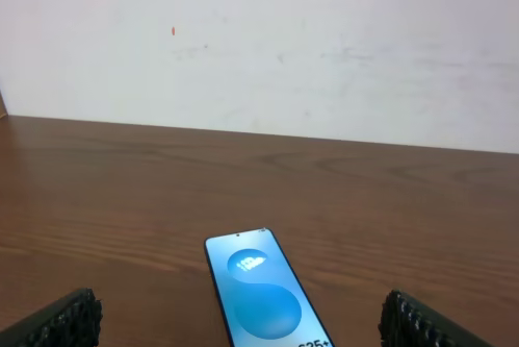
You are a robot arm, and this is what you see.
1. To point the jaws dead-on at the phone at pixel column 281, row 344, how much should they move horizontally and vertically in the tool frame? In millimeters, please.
right 29 and down 146
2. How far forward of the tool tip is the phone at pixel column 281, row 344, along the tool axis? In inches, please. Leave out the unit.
4.2
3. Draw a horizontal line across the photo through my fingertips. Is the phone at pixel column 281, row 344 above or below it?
below
